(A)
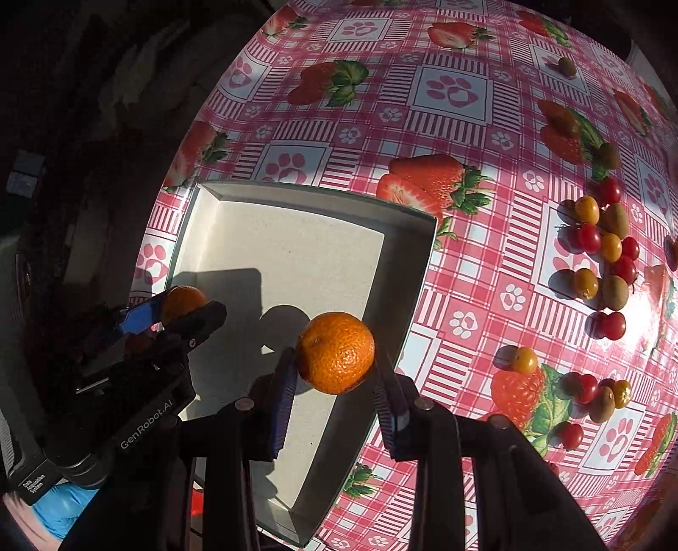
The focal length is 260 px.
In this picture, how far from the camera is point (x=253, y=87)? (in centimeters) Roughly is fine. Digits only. 24
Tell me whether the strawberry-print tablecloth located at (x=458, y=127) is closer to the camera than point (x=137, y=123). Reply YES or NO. YES
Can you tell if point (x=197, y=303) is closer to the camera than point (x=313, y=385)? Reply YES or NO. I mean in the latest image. NO
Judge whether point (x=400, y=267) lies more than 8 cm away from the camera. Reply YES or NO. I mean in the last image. YES
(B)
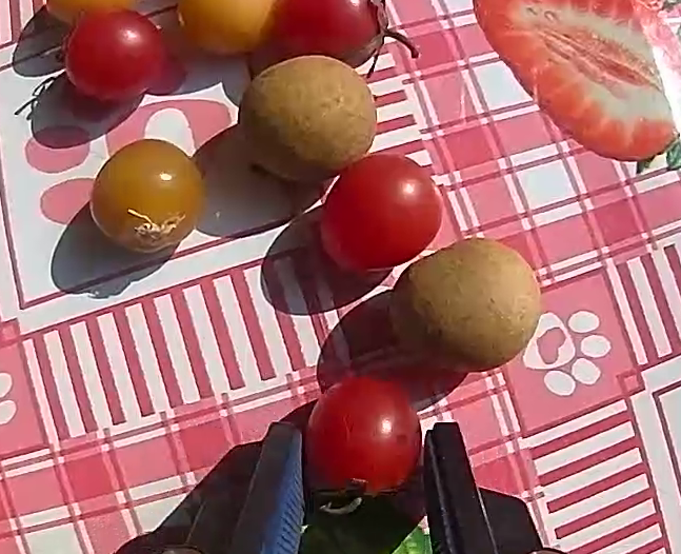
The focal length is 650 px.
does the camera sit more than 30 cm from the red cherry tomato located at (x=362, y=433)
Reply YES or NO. NO
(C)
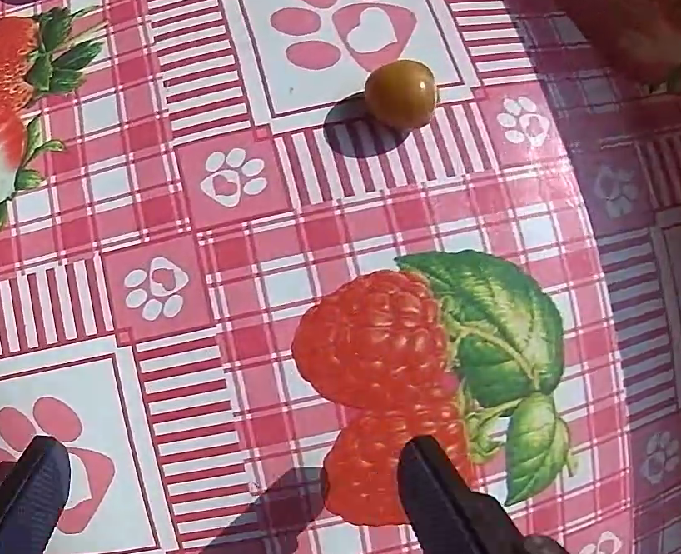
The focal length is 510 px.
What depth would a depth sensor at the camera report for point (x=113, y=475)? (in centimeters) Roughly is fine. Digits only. 14
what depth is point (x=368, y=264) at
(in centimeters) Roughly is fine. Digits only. 15
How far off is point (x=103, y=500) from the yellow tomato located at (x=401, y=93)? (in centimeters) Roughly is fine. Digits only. 15
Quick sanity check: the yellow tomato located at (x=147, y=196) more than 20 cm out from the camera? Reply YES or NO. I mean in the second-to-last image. NO
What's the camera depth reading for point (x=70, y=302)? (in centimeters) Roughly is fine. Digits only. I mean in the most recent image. 14
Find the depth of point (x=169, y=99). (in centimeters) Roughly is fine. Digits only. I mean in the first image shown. 70
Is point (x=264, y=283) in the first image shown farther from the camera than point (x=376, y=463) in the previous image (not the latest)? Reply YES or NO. YES
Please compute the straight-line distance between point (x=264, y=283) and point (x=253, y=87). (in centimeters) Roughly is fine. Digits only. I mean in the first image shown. 25
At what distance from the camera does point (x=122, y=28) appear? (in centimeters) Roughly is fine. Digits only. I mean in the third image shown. 16
